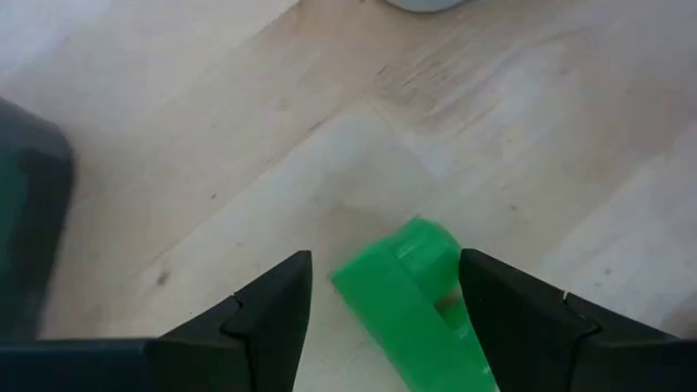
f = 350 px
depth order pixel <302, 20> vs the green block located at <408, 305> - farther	pixel <302, 20>
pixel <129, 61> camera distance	13.6 centimetres
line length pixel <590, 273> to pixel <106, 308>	17.9 centimetres
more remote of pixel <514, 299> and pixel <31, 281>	pixel <31, 281>
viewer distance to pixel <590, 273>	13.1 centimetres
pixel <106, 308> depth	12.6 centimetres
